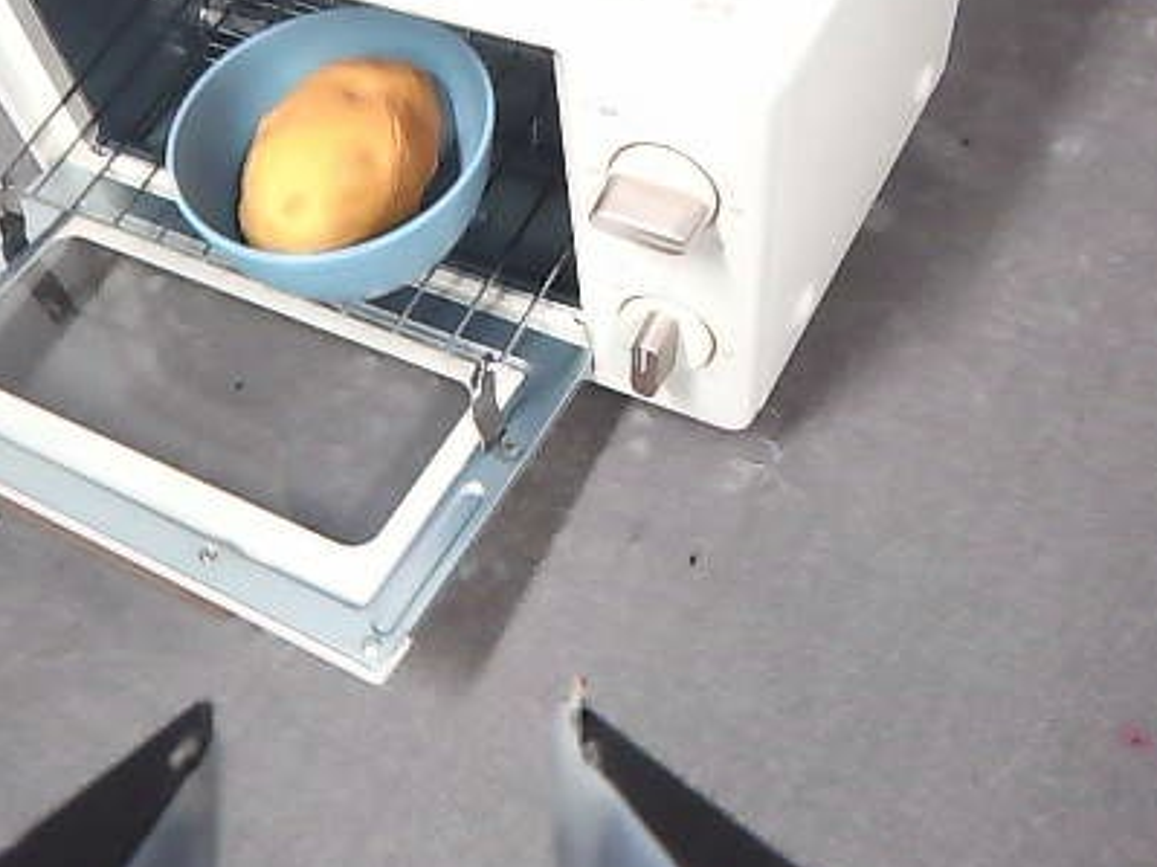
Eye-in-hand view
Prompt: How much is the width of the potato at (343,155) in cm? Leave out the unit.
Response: 7

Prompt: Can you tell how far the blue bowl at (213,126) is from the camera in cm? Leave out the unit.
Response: 48

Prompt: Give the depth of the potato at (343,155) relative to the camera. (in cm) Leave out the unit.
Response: 44

